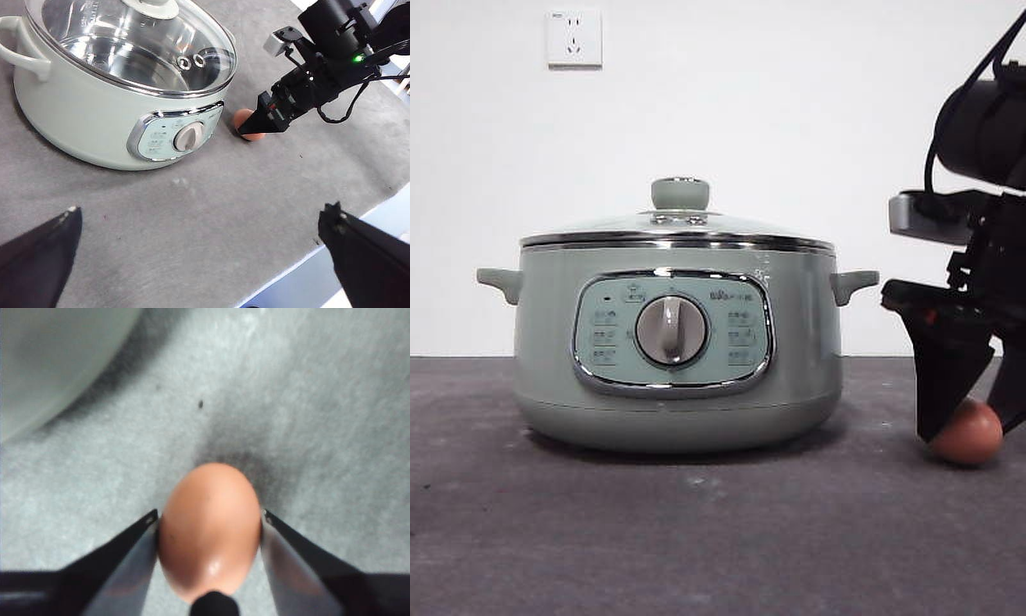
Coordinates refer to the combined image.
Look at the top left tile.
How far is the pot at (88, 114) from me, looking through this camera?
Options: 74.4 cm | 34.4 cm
34.4 cm
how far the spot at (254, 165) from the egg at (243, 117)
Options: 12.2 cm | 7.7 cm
7.7 cm
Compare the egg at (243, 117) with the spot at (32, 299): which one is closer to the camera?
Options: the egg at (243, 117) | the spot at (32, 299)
the spot at (32, 299)
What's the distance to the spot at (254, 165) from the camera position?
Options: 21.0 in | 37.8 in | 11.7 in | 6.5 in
21.0 in
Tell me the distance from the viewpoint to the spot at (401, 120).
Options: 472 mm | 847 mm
847 mm
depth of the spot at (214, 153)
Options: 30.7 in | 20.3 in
20.3 in
